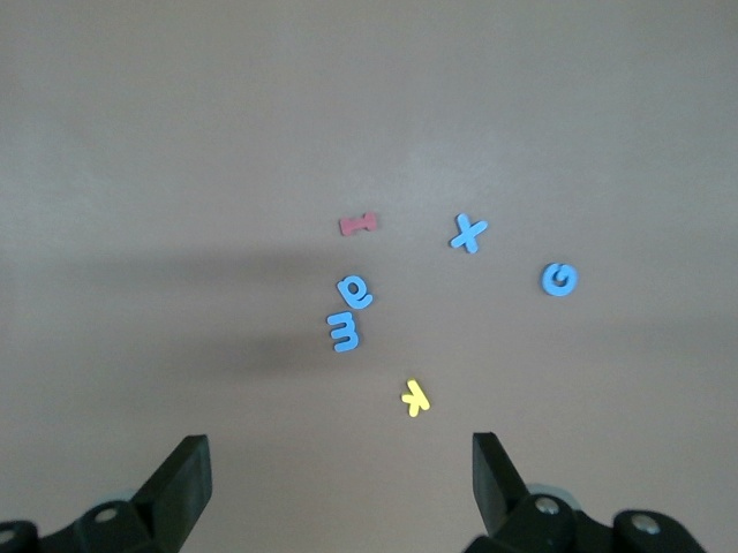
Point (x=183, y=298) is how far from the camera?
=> It's about 43.4 centimeters away.
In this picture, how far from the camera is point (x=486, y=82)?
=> About 41.3 centimeters from the camera.
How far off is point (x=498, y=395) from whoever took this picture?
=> Depth: 45.2 centimeters.
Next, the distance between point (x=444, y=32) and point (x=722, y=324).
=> About 39.7 centimeters.
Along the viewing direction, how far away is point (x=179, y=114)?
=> About 41.2 centimeters from the camera.
